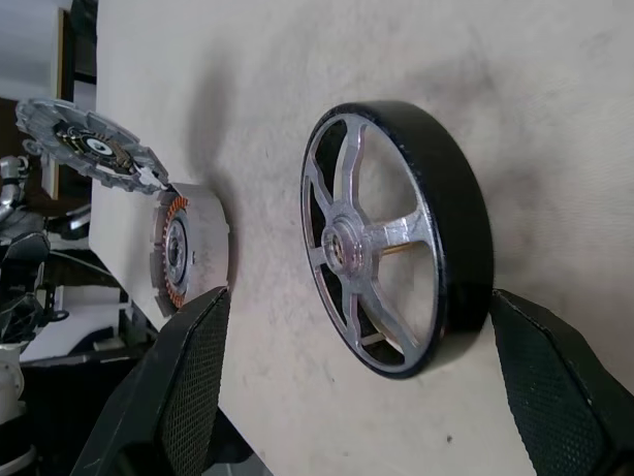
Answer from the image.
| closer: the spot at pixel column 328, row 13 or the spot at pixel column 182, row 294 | the spot at pixel column 328, row 13 |
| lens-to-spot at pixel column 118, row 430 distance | 0.061m |
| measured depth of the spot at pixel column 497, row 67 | 0.108m |
